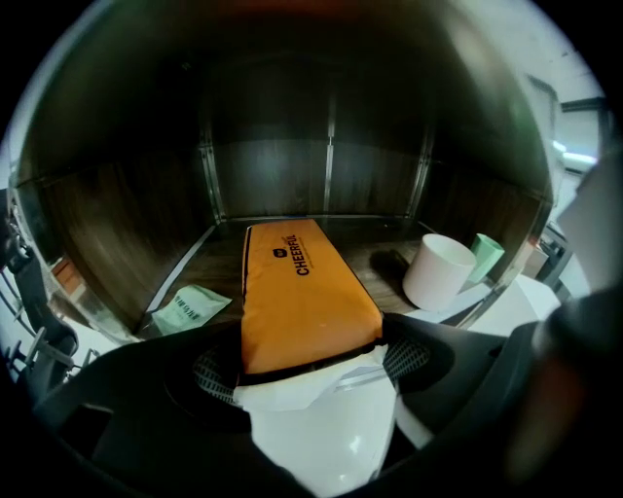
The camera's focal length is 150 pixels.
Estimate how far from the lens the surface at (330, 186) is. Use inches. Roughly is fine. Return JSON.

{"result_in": 18}

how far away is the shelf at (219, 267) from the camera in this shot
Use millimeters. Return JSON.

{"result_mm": 230}

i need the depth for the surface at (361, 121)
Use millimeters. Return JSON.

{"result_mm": 341}

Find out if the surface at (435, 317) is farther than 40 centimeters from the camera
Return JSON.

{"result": false}

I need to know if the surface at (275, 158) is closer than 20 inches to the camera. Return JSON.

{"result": true}

